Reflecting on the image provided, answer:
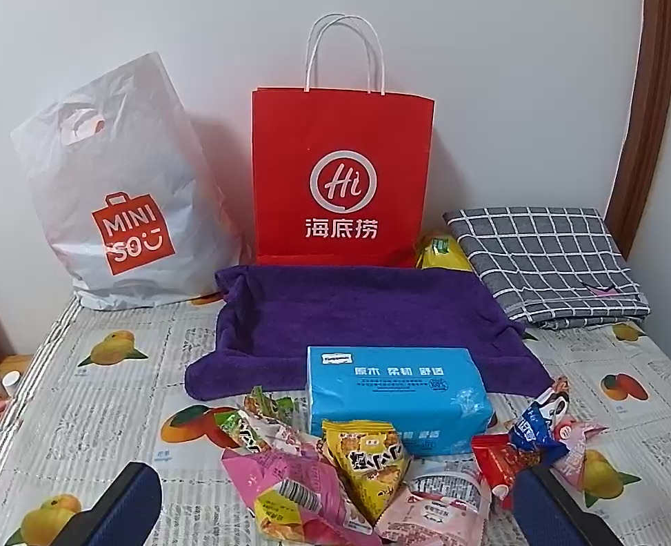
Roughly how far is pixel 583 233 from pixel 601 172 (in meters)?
0.147

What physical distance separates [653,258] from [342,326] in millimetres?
644

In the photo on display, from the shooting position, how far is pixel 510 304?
0.532 meters

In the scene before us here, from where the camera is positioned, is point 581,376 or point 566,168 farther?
point 566,168

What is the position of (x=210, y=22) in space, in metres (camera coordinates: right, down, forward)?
(-0.169, -0.358, 0.501)

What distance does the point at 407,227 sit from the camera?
57.7cm

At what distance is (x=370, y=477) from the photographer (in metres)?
0.278

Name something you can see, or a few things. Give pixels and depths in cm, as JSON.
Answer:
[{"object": "pink-and-yellow crinkled bag", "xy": [294, 499], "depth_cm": 22.6}, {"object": "white plastic shopping bag", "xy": [125, 192], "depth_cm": 45.2}, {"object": "yellow triangular packet", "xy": [368, 464], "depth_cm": 27.6}, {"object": "folded grey checked cloth", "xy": [544, 264], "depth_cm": 62.4}, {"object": "blue rectangular tissue pack", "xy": [396, 395], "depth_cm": 32.8}]

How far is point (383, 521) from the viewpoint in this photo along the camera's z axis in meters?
0.272

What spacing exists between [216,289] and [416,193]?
11.76 inches

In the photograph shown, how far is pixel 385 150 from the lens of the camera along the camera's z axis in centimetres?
52.3

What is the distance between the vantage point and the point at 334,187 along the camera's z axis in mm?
538

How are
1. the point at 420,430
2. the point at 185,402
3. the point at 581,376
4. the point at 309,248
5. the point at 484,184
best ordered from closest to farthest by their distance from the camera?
1. the point at 420,430
2. the point at 185,402
3. the point at 581,376
4. the point at 309,248
5. the point at 484,184

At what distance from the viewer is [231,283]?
543 millimetres

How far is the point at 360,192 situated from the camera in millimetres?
545

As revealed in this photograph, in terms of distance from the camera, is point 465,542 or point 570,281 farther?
point 570,281

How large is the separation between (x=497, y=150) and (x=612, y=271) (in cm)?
29.7

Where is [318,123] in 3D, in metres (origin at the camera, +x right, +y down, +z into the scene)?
(-0.021, -0.184, 0.499)
